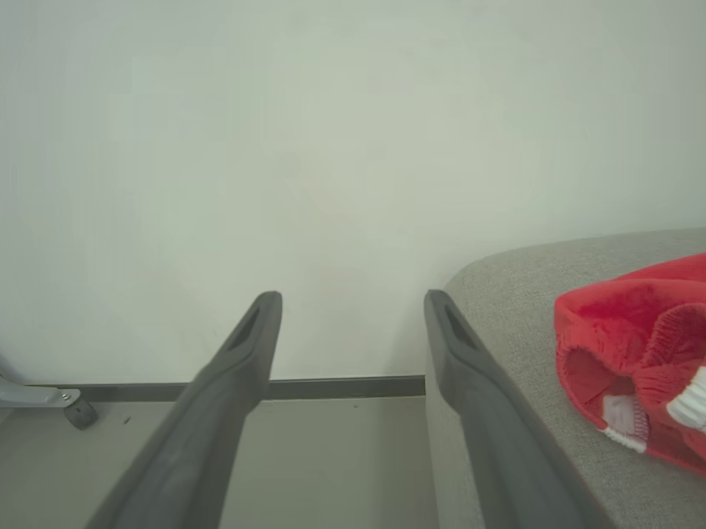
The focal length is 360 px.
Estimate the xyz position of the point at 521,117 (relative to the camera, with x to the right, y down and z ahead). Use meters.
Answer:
(0.188, -0.164, 0.404)

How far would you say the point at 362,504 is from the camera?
0.503 metres

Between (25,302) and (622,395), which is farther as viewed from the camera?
(25,302)

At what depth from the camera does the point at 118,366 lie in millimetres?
710

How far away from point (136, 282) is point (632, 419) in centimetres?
65.6

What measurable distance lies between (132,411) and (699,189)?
3.312 feet

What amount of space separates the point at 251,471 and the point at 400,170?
1.733 ft

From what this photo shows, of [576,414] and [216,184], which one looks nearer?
[576,414]

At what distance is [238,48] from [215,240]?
0.818ft

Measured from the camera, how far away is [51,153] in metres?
0.503

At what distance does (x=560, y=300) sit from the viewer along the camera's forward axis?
213mm

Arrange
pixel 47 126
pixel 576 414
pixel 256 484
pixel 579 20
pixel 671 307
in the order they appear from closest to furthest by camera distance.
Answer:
pixel 671 307, pixel 576 414, pixel 579 20, pixel 47 126, pixel 256 484

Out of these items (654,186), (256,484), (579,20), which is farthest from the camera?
(256,484)

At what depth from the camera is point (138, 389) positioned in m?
0.735

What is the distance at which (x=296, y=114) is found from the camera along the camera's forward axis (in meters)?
0.436

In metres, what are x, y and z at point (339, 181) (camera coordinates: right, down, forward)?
(-0.017, -0.107, 0.469)

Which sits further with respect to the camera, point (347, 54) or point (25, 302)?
point (25, 302)

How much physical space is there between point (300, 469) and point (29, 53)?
2.199 feet

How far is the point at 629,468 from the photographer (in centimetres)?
17.5

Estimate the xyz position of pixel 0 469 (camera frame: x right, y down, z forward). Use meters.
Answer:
(-0.682, 0.393, 0.655)

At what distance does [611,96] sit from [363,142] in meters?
0.272

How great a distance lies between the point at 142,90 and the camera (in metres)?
0.445

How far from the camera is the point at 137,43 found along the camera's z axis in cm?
42.1
